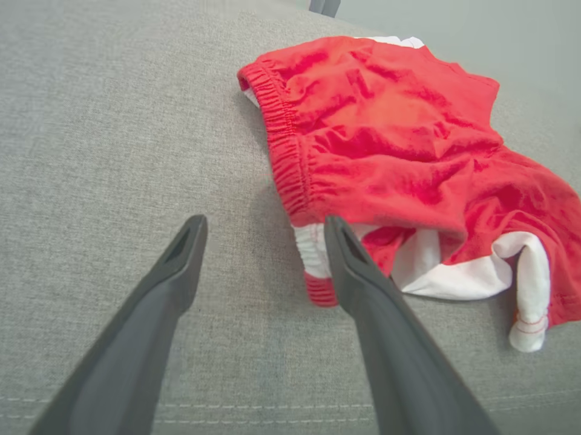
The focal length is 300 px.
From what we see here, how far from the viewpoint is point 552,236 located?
7.89 inches

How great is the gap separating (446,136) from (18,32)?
1.108ft

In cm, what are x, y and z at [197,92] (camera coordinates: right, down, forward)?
(-6.7, -9.1, 20.5)

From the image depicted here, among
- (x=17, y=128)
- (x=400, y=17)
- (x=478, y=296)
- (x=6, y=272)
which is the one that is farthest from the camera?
(x=400, y=17)

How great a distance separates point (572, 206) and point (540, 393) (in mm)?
128

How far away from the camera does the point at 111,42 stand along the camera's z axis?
208 mm

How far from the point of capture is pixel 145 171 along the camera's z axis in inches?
6.30

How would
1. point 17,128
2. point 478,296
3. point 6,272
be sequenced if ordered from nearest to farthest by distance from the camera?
point 6,272 → point 17,128 → point 478,296

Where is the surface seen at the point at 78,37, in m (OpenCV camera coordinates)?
(-0.164, -0.141, 0.201)

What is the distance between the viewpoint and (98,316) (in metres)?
0.125

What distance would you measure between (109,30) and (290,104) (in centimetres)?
17.0

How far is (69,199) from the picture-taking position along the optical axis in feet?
0.455

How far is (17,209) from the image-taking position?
0.128m

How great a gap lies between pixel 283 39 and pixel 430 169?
0.675ft

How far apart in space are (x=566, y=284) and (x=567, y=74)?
3.243ft

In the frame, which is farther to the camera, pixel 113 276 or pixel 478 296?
pixel 478 296

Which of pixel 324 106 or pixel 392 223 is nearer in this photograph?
pixel 392 223

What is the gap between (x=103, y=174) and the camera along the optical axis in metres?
0.151

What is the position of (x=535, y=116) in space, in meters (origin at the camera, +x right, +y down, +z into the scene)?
(0.306, -0.126, 0.385)

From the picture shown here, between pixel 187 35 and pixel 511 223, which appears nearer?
pixel 511 223

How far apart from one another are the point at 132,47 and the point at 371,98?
19.7cm

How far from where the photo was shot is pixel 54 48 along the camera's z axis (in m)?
0.187

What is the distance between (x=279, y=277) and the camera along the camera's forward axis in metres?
0.160
